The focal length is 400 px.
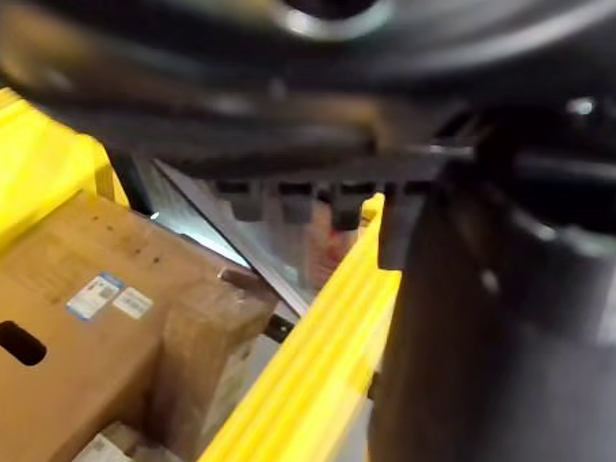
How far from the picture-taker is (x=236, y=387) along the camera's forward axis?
1.780 feet

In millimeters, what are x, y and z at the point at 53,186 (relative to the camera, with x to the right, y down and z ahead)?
(-399, -67, 657)

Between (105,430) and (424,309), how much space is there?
20.25 inches

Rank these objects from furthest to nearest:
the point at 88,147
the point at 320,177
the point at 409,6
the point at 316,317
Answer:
1. the point at 88,147
2. the point at 316,317
3. the point at 320,177
4. the point at 409,6

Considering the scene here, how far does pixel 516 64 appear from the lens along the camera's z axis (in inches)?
1.67

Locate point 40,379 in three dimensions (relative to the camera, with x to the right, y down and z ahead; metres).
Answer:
(-0.311, 0.174, 0.465)

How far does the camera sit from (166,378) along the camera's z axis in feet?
1.65

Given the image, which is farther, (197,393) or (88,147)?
(88,147)

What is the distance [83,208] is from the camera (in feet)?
2.17

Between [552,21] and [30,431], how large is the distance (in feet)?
1.81

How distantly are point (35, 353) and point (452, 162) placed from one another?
22.99 inches

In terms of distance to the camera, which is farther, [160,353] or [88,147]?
[88,147]

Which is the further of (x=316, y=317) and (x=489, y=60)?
(x=316, y=317)

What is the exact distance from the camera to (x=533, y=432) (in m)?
0.04

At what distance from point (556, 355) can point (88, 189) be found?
0.77 m

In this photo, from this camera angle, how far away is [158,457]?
472 mm

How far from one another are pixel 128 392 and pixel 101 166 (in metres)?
0.40

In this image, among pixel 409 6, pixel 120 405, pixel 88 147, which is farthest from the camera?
pixel 88 147

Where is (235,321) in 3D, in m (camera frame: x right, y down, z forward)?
(-0.088, 0.113, 0.492)

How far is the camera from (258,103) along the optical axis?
0.152 ft

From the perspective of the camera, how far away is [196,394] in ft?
1.62

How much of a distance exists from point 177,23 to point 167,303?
53.3cm

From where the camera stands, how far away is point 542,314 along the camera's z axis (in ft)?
0.12
